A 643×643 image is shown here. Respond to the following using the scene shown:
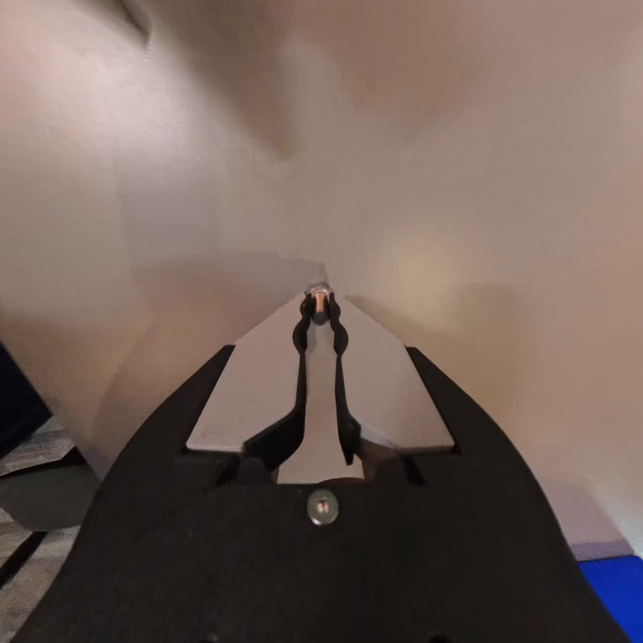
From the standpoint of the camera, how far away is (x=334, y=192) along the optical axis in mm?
147

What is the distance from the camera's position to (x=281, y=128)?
0.447 feet

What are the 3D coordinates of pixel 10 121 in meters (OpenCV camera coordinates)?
(-0.153, -0.099, 0.133)

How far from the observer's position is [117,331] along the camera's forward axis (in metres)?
0.175

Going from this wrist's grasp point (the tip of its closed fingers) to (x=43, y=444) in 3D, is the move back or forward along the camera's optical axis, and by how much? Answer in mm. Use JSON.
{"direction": "forward", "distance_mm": 1095}

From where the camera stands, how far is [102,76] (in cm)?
12.7

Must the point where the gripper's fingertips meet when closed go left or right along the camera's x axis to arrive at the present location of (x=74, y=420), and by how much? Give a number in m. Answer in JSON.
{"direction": "left", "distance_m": 0.183}

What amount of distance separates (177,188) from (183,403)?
0.125 m

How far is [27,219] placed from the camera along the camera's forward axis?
5.88 inches

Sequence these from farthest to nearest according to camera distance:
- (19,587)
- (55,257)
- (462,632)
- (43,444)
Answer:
(19,587), (43,444), (55,257), (462,632)

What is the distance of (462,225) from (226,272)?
14.0 cm

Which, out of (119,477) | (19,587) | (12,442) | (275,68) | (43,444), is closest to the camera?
(119,477)

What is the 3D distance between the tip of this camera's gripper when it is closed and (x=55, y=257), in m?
0.156

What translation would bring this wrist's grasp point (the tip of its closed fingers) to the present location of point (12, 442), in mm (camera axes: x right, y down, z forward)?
(-394, 169, 191)

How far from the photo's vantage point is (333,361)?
0.611 ft

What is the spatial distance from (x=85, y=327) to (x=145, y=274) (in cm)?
5.7

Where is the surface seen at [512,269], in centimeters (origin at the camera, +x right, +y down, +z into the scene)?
(11.6, -3.2, 16.4)

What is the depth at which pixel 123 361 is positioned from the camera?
0.183m

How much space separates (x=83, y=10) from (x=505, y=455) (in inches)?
9.07

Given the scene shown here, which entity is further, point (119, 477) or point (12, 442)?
point (12, 442)

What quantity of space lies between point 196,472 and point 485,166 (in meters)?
0.183

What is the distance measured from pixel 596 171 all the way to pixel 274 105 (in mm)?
174

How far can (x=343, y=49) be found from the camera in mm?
125

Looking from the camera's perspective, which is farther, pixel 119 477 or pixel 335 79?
pixel 335 79

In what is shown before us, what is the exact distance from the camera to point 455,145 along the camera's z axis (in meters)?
0.140

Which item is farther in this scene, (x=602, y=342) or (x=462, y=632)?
(x=602, y=342)

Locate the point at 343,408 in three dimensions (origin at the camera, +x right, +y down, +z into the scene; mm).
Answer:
(6, 23, 73)
